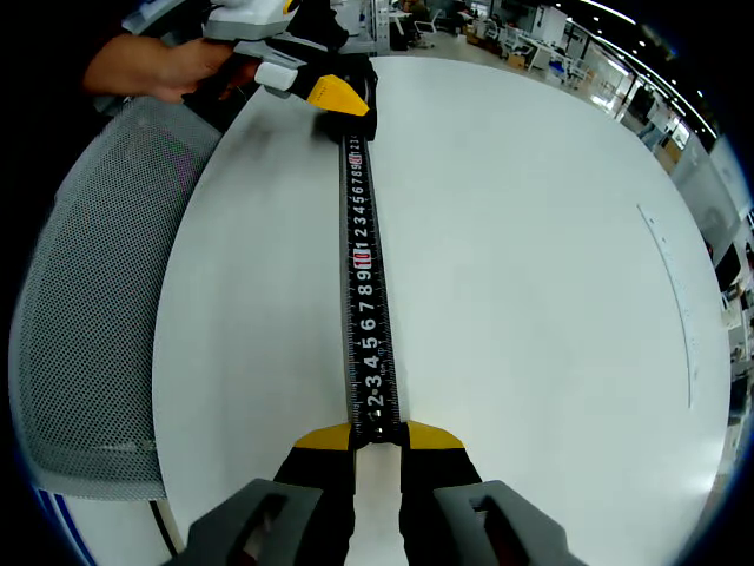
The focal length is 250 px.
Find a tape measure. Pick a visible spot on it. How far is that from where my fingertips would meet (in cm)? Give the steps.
Where the fingertips would meet: at (388, 413), depth ~ 12.5 cm
Tape measure: at (370, 364), depth ~ 11.7 cm
Ahead = object depth - fingertip depth = 11.7 - 12.5 = -0.8 cm
Right of the fingertips ~ -0.9 cm
Down from the fingertips ~ -3.0 cm
Distance = sqrt(ahead**2 + right**2 + down**2) = sqrt((-0.8)**2 + (-0.9)**2 + (-3.0)**2) = 3.2 cm
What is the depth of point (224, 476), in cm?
11.0
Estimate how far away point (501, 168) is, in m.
0.180
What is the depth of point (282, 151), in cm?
20.4
